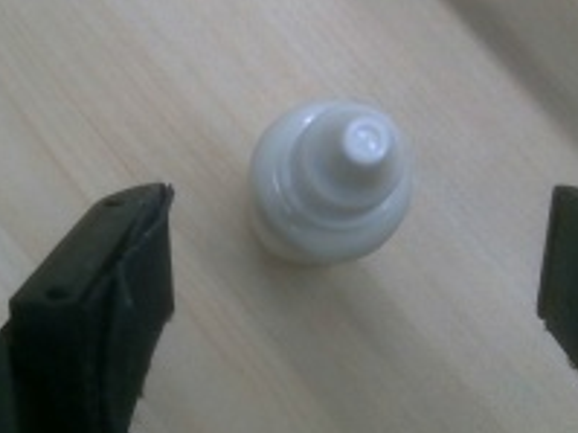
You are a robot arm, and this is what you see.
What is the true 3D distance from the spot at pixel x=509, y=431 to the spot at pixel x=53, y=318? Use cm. 13.9 cm
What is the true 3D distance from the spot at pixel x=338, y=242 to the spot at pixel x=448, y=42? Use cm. 8.6 cm
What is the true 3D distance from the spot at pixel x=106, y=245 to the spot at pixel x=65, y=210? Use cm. 9.0 cm
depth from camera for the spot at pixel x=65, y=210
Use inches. 6.5 in
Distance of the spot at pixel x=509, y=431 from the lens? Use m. 0.169 m
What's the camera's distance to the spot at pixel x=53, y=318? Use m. 0.068 m
